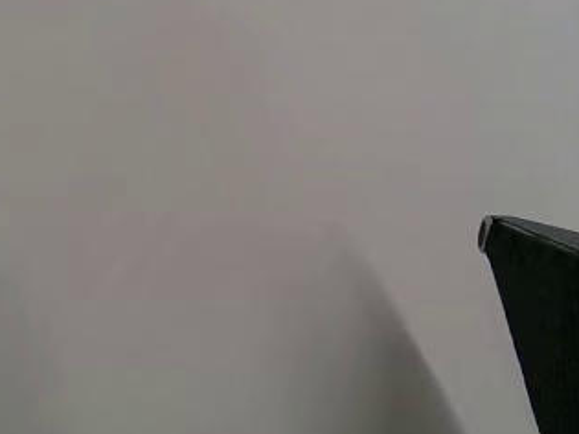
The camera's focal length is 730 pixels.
From the lens, the surface at <342, 269> is about 12 centimetres away.
From the lens, the surface at <267, 392> is about 10 centimetres away.
From the lens, the surface at <535, 317> is about 9 centimetres away.
